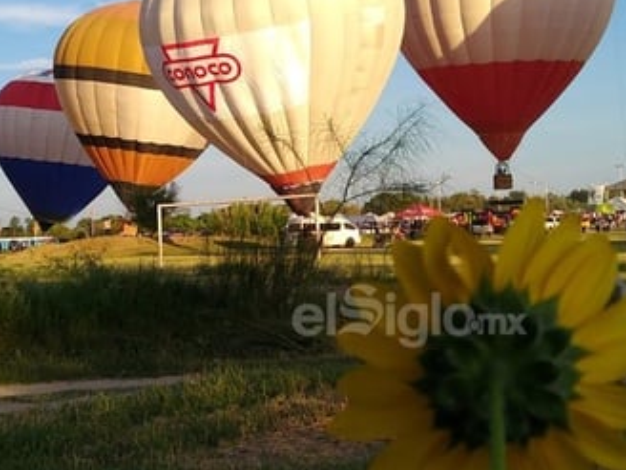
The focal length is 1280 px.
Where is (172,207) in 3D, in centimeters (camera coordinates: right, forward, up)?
(-345, 3133, 68)

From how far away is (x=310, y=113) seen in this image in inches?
1154

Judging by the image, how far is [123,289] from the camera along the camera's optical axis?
15.7m

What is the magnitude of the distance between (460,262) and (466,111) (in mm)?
38060

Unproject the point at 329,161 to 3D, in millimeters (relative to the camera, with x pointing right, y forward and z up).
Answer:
(380, 30177, 1742)

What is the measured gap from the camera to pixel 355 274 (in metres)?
15.2

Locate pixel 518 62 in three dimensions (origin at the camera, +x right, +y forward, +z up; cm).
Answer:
(592, 3686, 499)

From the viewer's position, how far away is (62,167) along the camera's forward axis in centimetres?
5741

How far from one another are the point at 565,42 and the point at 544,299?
37.0m

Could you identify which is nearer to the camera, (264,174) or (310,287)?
(310,287)

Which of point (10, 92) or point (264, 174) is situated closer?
point (264, 174)

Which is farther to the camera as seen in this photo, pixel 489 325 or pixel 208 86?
pixel 208 86

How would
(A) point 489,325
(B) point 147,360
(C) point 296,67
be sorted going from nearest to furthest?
(A) point 489,325
(B) point 147,360
(C) point 296,67

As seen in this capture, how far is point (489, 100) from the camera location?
125 feet

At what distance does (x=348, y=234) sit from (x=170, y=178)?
13.8 m

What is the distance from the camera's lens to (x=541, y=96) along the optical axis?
38.1m

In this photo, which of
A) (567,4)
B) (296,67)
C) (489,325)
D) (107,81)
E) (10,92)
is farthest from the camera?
(10,92)

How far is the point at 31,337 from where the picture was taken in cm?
1499

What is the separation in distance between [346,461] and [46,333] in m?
8.55

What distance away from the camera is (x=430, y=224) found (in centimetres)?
124

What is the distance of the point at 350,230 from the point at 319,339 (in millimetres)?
25449

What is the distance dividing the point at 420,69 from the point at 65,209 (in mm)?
25396

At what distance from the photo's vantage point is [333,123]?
29.3m
